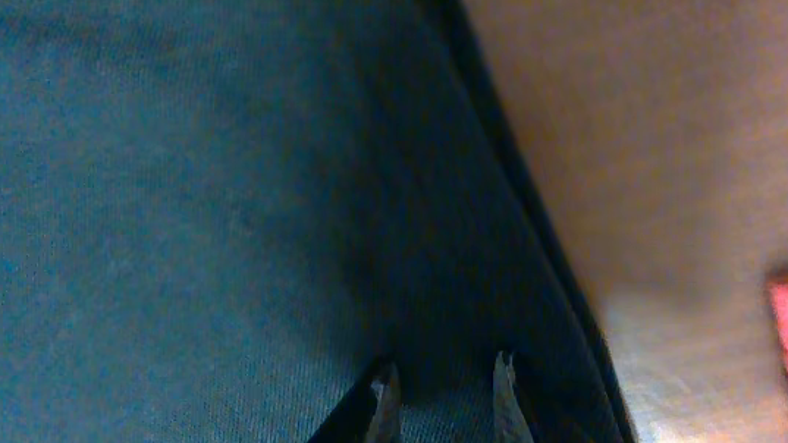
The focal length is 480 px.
To line the gripper up with the navy cloth near (261, 225) in its own frame, it must move 1.1 inches up.
The navy cloth near (261, 225) lies to the gripper's left.
Moving straight along its axis, the tool tip reaches the level of the navy cloth near (261, 225) after 0.6 inches.
